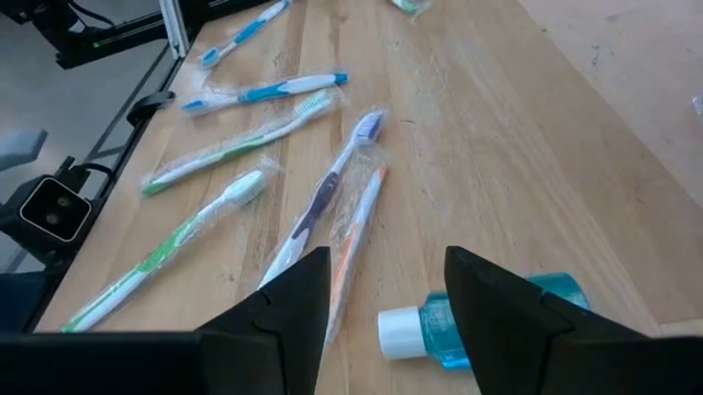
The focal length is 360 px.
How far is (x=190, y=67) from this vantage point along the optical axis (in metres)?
0.479

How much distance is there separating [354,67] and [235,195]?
0.185m

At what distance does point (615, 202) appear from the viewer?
0.633ft

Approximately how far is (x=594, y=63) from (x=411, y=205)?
186 mm

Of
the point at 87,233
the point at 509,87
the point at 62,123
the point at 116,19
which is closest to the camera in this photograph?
the point at 509,87

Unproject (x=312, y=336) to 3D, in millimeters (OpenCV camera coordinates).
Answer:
(-9, 31, 79)

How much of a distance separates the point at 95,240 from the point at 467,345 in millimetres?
320

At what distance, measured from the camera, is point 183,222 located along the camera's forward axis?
27.9cm

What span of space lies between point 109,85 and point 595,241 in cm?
348.5

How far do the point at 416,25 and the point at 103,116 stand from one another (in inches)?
109.64

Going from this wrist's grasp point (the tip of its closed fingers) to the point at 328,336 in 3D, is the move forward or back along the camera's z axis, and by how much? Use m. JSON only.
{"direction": "forward", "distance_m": 0.079}

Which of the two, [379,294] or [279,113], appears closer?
[379,294]

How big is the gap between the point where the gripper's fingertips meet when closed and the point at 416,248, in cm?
10.3

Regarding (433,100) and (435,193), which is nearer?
(435,193)

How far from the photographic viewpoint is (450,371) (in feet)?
0.534

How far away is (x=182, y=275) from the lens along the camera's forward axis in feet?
0.801

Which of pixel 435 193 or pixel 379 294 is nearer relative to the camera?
pixel 379 294

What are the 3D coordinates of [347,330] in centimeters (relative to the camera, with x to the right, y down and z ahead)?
(-0.3, 7.0, 18.8)

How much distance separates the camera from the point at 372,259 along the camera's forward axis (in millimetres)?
212

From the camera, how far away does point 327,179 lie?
0.256 metres

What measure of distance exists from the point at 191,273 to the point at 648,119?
31.5 cm

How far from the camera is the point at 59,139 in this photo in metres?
2.427

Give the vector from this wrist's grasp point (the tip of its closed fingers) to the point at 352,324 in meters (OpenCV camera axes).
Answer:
(-0.011, 0.048, 0.080)

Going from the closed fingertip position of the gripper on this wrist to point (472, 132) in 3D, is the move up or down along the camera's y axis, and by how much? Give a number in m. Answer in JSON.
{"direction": "up", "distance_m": 0.067}

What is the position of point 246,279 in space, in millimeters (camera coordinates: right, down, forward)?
(-68, 51, 228)

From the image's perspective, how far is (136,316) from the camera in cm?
23.2

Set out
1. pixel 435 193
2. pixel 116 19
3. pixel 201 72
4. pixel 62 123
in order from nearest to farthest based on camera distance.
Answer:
pixel 435 193 → pixel 201 72 → pixel 116 19 → pixel 62 123
